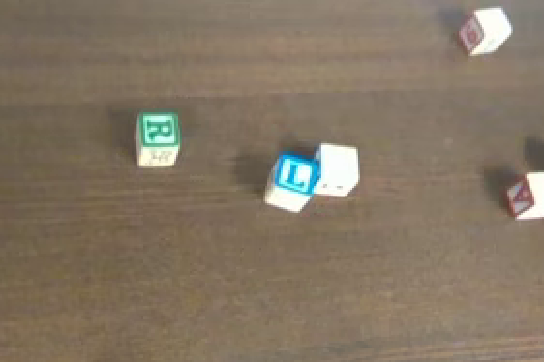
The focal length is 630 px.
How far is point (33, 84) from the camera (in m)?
0.507
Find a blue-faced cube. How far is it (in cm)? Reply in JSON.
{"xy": [293, 177], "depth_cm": 48.7}
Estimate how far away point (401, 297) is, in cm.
50.3
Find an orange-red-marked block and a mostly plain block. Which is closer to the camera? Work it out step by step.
Orange-red-marked block: pixel (484, 33), depth ≈ 58.8 cm
Mostly plain block: pixel (337, 169), depth ≈ 49.7 cm
Compare the depths: 49.7 < 58.8
Closer: mostly plain block
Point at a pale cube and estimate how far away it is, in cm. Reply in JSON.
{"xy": [533, 194], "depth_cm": 52.7}
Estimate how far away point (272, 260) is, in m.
0.492
